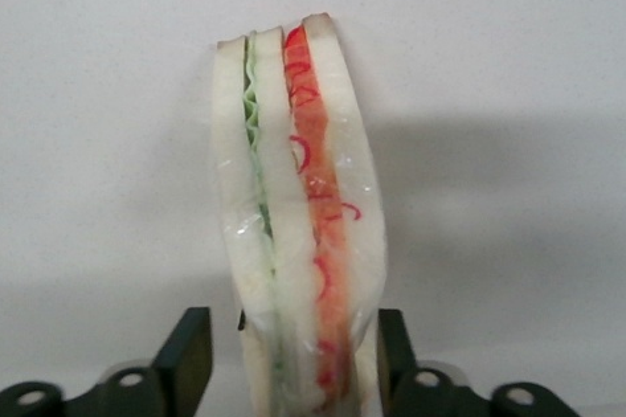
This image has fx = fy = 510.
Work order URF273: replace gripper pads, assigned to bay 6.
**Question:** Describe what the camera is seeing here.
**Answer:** A wrapped sandwich with white bread and green and reddish-orange fillings is in the middle of the view, against a plain pale surface. Two dark gripper fingers show at the bottom, one on each side of it. Soft shadows fall across the surface behind.

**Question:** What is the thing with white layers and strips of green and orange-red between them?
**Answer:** It is a sandwich in clear wrapping.

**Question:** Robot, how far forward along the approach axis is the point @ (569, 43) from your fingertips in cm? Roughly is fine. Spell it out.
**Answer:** six centimetres

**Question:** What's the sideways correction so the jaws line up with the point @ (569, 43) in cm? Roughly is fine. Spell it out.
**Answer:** right eleven centimetres

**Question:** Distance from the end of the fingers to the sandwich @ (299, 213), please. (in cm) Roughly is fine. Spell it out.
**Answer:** four centimetres

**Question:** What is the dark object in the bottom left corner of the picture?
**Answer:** A gripper finger

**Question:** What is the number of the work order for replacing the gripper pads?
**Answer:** URF273

